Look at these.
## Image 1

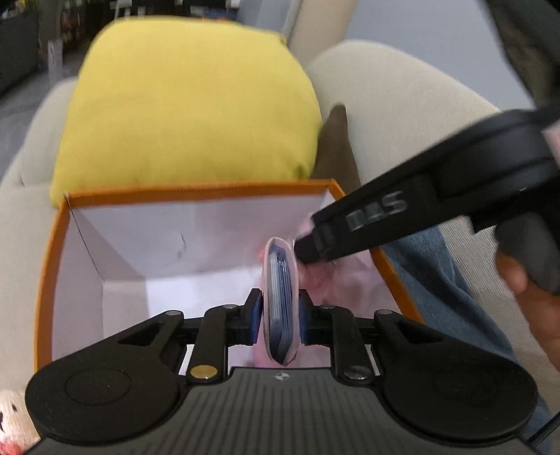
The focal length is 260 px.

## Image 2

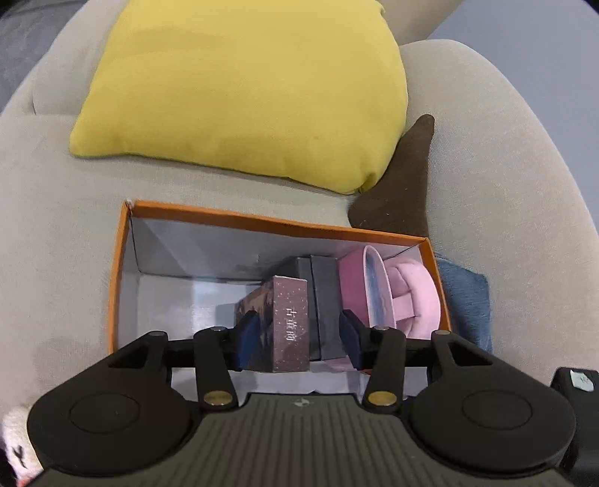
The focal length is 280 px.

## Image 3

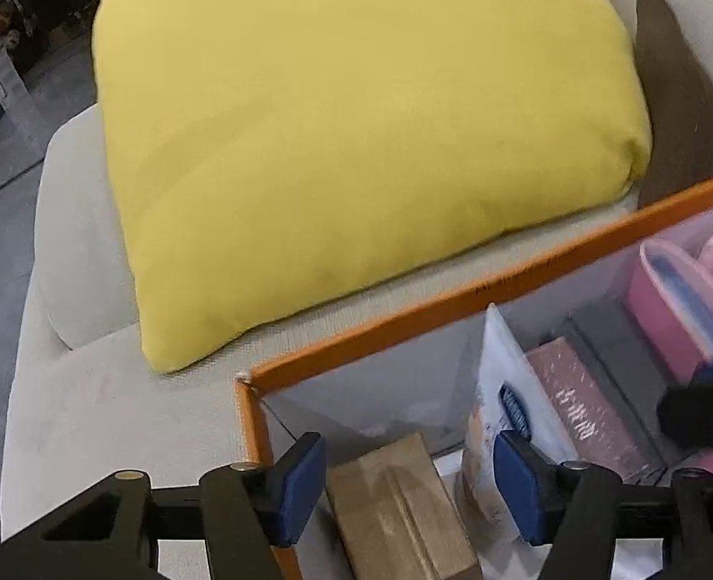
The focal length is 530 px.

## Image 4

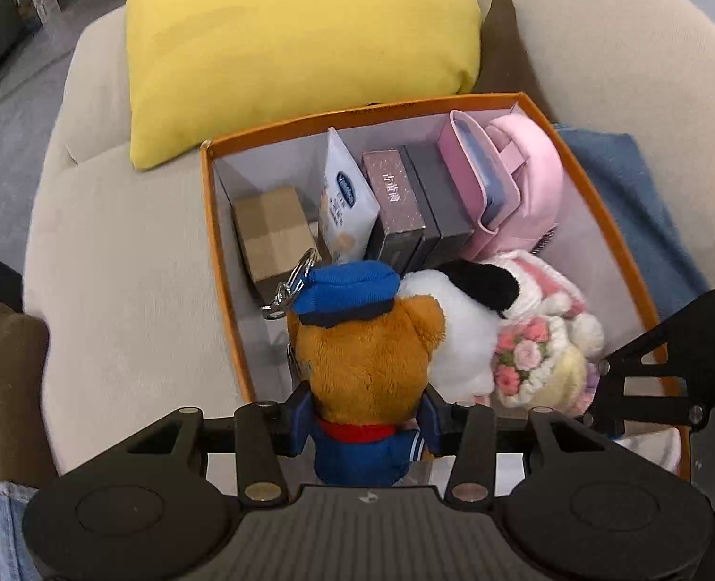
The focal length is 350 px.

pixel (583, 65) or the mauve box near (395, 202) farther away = Pixel (583, 65).
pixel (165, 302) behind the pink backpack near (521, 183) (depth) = 0.083 metres.
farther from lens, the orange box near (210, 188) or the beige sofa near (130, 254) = The beige sofa.
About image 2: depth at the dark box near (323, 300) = 0.190 metres.
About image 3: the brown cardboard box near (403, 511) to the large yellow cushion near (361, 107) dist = 0.229 metres.
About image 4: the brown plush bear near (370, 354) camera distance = 0.125 metres.
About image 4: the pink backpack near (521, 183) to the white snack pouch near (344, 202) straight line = 0.104 metres.
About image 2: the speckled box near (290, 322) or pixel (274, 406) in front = Pixel (274, 406).
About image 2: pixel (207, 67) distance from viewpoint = 0.217 metres.
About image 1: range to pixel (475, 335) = 0.173 metres.
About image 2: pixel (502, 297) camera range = 0.279 metres.
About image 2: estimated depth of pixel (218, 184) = 0.293 metres.
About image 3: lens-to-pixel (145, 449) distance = 0.318 metres.
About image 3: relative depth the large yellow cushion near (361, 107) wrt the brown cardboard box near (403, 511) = 0.135 metres.
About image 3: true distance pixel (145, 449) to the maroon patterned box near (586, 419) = 0.277 metres.
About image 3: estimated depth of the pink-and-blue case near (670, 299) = 0.155 metres.
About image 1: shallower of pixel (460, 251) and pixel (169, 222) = Pixel (169, 222).
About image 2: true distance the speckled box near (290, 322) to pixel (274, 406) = 0.098 metres.
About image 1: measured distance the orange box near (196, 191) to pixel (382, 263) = 0.142 metres.
